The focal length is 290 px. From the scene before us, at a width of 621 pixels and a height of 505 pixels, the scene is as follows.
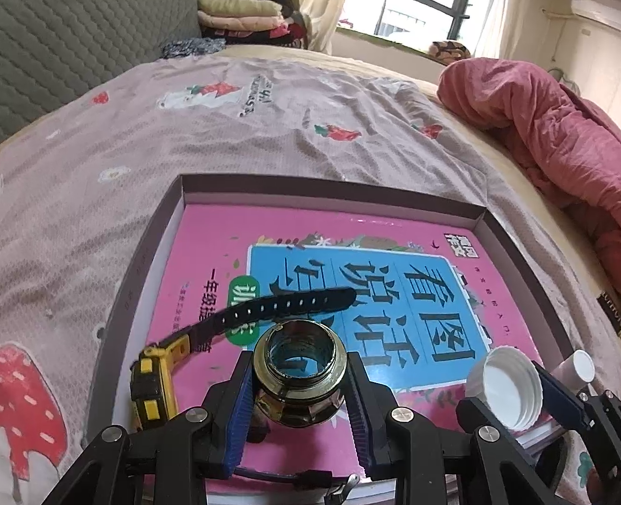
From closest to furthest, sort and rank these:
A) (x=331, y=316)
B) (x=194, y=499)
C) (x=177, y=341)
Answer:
(x=194, y=499), (x=177, y=341), (x=331, y=316)

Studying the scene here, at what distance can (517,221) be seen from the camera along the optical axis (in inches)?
13.30

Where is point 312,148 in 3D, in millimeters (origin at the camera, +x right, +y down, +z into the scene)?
(3, -129, 343)

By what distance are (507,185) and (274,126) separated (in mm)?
368

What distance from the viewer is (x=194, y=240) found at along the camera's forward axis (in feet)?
0.665

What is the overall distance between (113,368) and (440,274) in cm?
23.5

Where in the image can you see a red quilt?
[590,173]

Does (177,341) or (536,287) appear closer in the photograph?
(177,341)

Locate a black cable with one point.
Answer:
[293, 477]

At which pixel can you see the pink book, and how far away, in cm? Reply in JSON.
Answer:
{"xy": [354, 254], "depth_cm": 22.0}

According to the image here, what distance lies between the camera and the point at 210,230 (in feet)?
0.700

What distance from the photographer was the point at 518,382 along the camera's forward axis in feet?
0.404

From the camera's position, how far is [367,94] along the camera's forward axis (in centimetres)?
63.7

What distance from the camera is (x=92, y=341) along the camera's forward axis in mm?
135

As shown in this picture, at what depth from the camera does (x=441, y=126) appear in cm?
50.9

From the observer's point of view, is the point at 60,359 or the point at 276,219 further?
the point at 276,219

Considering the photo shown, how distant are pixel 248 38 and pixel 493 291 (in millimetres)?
1794

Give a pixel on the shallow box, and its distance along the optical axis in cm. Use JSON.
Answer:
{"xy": [331, 185], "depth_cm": 24.3}

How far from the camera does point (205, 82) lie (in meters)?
0.516

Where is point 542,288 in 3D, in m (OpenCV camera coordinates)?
(0.201, 0.024, 0.191)

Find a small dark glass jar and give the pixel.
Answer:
(301, 366)

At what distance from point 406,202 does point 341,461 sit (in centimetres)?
22.1
